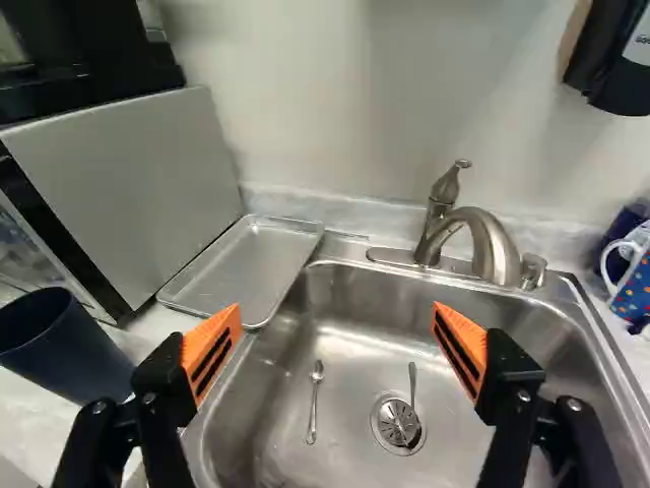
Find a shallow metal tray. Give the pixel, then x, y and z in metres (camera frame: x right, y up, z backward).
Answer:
(244, 266), at (-0.192, -0.029, -0.515)

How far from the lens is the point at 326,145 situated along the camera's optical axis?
526mm

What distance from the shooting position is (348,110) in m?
0.471

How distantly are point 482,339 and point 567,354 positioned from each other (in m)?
0.402

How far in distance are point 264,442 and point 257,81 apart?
691 millimetres

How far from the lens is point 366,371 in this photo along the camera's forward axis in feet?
1.739

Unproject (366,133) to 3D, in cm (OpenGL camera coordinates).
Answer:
(6.6, 24.5, -48.9)

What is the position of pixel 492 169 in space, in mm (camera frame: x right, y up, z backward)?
(309, 164, -463)

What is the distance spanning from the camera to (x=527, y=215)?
487 millimetres

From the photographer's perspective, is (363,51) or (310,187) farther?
(310,187)

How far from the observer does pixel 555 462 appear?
0.312ft

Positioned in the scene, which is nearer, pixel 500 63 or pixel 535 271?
pixel 500 63

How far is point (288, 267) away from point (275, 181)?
24.5 cm

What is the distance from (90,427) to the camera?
8.9 centimetres

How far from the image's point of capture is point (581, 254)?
0.469 metres

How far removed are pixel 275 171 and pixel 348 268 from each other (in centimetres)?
30.7

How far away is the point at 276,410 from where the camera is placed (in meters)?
0.463

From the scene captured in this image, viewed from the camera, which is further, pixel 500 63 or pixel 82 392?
pixel 500 63
